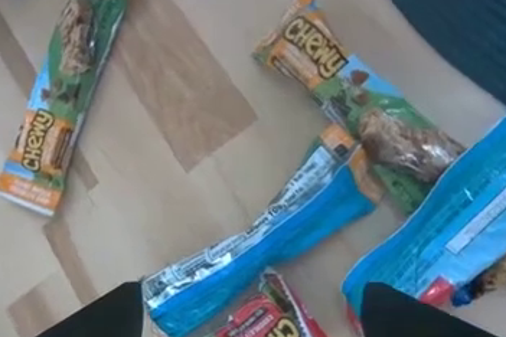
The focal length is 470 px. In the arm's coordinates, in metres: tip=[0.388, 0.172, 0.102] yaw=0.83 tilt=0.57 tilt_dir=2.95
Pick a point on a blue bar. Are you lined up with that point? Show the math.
Blue bar: at (258, 246)
Spot straight below the gripper: (310, 288)
Gap right in the image ≈ -0.019 m
Gap up in the image ≈ 0.018 m
Image right, in the arm's axes = (cos(yaw), sin(yaw)) = (cos(0.83), sin(0.83)) = (0.675, 0.738)
Image up, in the arm's axes = (-sin(yaw), cos(yaw)) = (-0.738, 0.675)
Move = gap right × image right + gap up × image up = -0.019 × (0.675, 0.738) + 0.018 × (-0.738, 0.675) = (-0.026, -0.002) m
Goal = tip + move = (0.388, 0.172) + (-0.026, -0.002) = (0.362, 0.170) m
Distance to move = √((-0.026)² + (-0.002)²) = 0.026 m
Lined up (within 0.02 m)? 0.026 ≥ 0.02, so no
